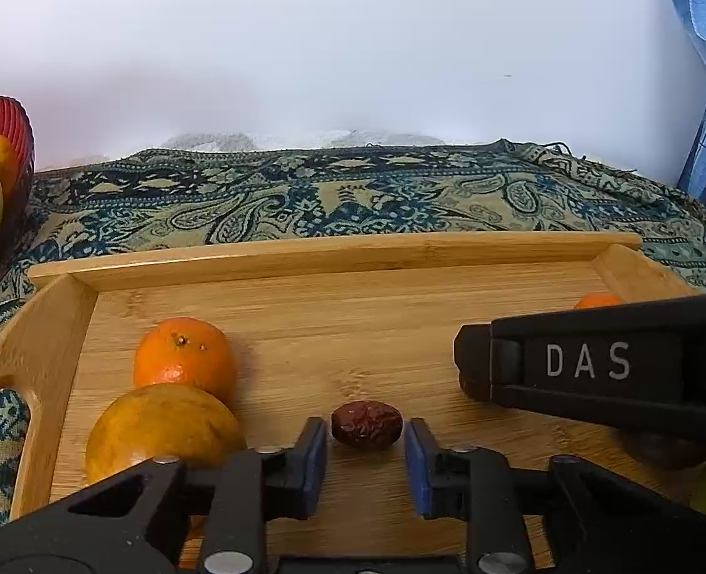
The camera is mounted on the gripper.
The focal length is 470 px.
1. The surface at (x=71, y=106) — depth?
Its depth is about 41.1cm.
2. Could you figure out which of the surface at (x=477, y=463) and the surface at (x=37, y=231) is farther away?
That's the surface at (x=37, y=231).
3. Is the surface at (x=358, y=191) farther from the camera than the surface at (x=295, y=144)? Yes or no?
no
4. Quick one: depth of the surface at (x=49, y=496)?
14.1cm.
